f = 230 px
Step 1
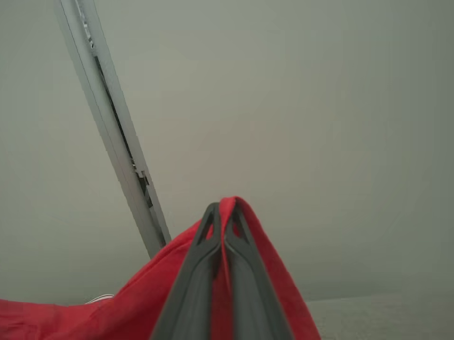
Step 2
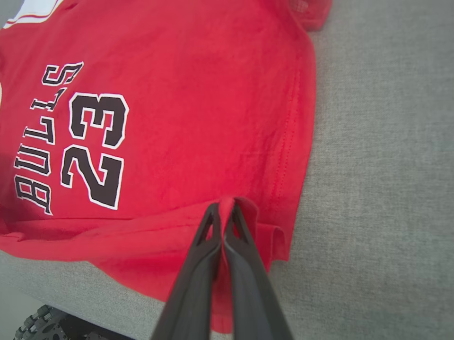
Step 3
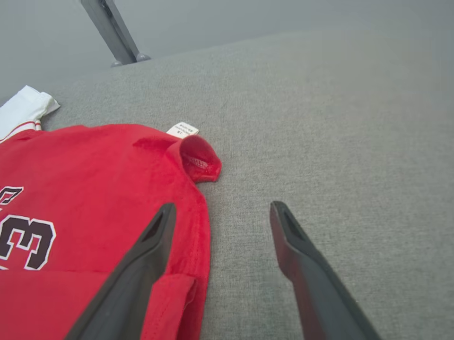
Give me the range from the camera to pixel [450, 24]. 52.3 cm
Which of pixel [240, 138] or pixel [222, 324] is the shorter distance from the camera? pixel [222, 324]
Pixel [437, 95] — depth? 22.4 cm
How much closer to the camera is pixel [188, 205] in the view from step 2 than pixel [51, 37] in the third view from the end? 29.7 cm
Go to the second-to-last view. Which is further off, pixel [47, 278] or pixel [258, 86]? pixel [47, 278]
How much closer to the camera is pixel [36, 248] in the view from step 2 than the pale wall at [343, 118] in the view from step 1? 22.4 cm
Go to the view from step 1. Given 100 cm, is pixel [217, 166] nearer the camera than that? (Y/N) Y
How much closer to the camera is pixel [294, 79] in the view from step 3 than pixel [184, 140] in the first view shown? 20.2 cm
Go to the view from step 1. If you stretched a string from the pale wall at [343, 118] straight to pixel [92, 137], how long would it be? 48.5 cm
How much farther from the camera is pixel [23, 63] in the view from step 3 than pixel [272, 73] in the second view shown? 52.2 cm
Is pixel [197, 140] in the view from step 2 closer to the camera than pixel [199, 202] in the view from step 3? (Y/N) Y
